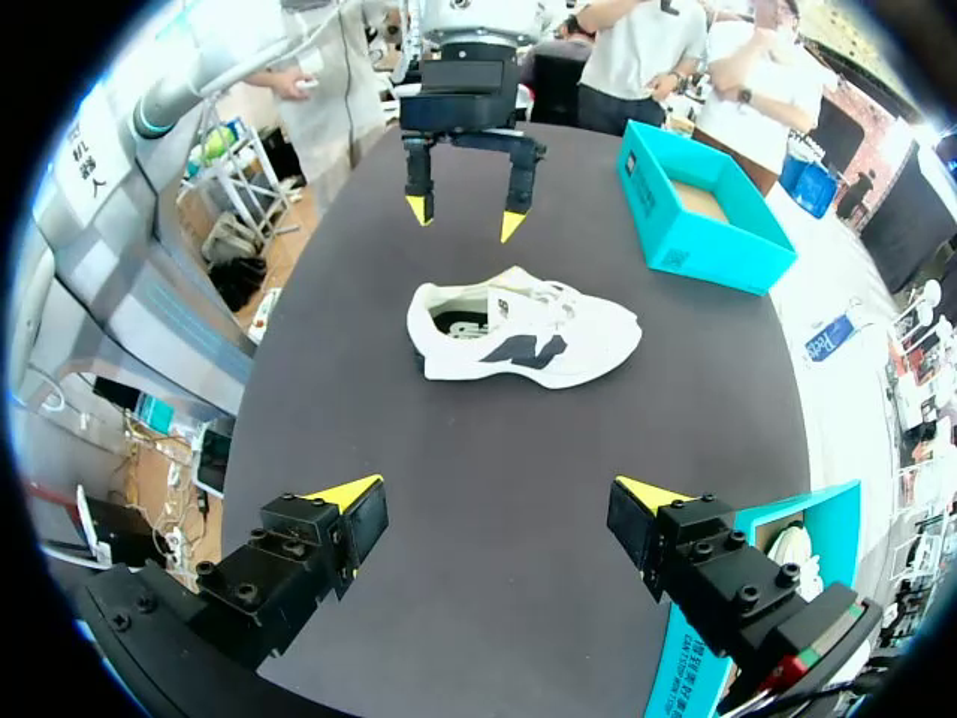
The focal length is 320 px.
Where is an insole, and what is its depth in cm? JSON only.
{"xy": [464, 325], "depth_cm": 38.1}
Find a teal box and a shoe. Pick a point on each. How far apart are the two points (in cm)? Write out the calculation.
Teal box: pixel (745, 253), depth ≈ 39.6 cm
Shoe: pixel (524, 325), depth ≈ 32.7 cm
Offset across the image ≈ 42.9 cm
Depth offset = 39.6 - 32.7 = 6.9 cm
Distance = √(offset across the image² + depth offset²) = √(42.9² + 6.9²) = 43.5 cm
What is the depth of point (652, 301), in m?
0.459
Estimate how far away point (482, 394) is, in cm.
39.1
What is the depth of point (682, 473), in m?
0.350
